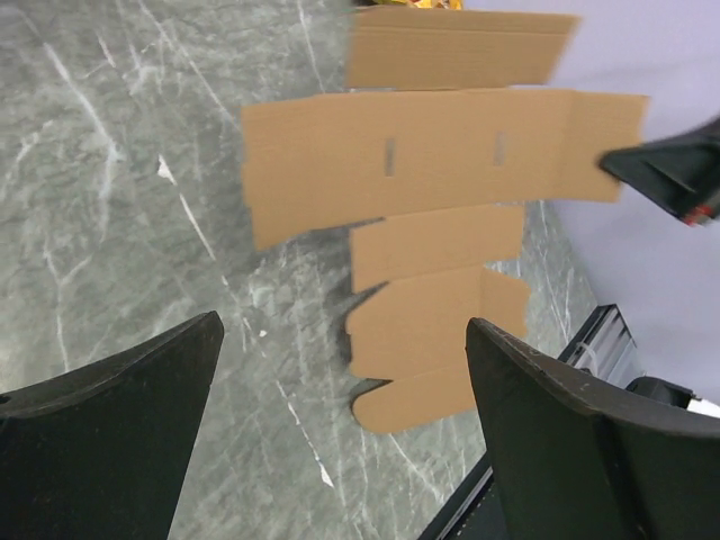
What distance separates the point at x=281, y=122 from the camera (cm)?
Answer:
It's roughly 29.8 cm from the lens.
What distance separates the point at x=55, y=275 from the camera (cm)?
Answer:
It's roughly 30.6 cm from the lens.
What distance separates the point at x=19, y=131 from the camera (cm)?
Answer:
It's roughly 31.3 cm from the lens.
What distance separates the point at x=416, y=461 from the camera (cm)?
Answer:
It's roughly 45.4 cm from the lens.
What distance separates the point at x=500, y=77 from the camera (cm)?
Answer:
It's roughly 34.5 cm from the lens.
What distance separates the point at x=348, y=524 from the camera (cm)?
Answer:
It's roughly 39.2 cm from the lens.
